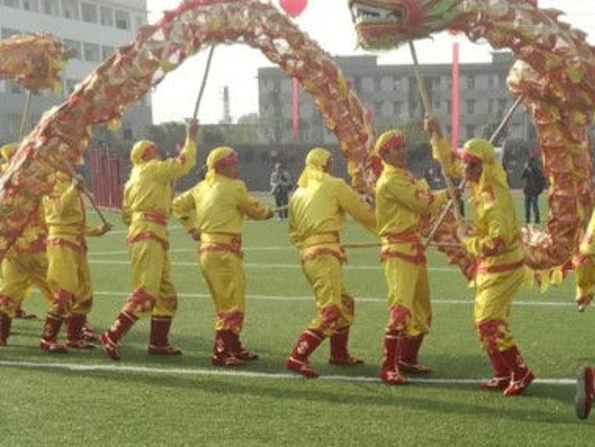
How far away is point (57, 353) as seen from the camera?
8.31m

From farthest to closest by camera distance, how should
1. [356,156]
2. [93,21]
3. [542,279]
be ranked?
[93,21], [356,156], [542,279]

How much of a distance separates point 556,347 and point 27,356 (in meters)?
5.22

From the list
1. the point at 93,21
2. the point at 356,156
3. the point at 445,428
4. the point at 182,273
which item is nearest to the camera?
the point at 445,428

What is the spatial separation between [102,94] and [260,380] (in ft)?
10.3

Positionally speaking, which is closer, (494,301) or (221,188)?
(494,301)

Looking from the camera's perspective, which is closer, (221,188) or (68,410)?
(68,410)

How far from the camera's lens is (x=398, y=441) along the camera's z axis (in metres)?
5.40

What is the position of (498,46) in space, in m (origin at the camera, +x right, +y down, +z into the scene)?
(1.82, -1.60, 7.37)

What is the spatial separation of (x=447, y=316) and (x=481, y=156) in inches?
143

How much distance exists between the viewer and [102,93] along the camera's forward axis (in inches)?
313

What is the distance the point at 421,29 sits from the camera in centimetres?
713

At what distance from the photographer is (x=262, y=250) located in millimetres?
16170

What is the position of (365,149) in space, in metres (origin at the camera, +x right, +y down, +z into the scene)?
(0.78, -0.84, 9.36)

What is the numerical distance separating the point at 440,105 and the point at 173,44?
69.6 m

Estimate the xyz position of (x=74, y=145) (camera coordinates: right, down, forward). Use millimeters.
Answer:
(-2126, -747, 7919)

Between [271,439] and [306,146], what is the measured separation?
142 feet

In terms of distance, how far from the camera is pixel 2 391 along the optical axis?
22.4 feet

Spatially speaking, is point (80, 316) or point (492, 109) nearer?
point (80, 316)

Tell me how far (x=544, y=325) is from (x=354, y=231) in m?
10.8

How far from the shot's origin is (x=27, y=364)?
783 centimetres

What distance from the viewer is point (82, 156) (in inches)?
322

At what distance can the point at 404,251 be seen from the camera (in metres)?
7.11
